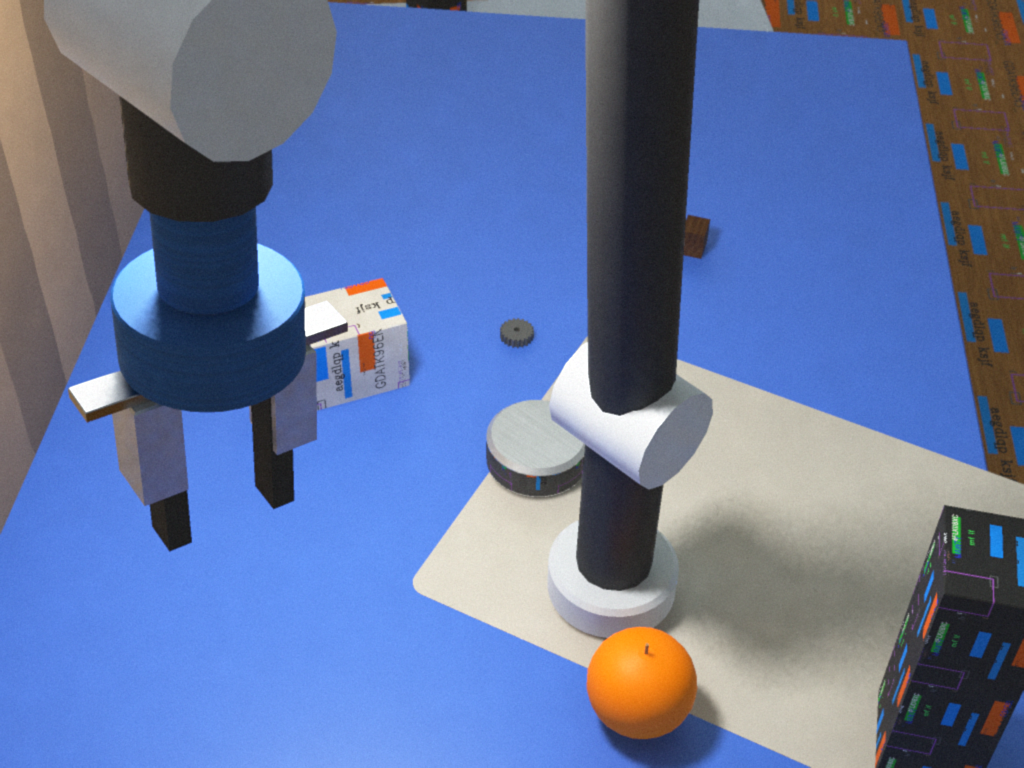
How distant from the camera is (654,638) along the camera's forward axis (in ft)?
3.310

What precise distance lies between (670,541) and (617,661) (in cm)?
18.3

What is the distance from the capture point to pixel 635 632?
101.6 centimetres

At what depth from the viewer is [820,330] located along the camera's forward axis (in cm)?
134.2

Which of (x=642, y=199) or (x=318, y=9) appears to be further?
(x=642, y=199)

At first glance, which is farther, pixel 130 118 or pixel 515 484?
pixel 515 484

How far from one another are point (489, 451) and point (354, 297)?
185mm

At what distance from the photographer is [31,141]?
115.1cm

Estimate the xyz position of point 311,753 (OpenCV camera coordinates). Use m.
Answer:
(-0.141, 0.259, 1.019)

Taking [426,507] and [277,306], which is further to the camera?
[426,507]

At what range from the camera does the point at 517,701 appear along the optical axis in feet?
3.452

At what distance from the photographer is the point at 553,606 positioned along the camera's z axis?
1112mm

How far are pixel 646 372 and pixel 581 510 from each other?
174 mm

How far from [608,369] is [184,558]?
41.2 centimetres

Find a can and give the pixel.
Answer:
[532, 451]

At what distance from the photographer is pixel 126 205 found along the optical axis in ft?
4.573

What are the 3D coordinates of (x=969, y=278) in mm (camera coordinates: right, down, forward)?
(815, -188, 2587)

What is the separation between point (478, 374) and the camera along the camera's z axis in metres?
1.291

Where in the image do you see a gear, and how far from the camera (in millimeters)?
[516, 333], 1317 millimeters
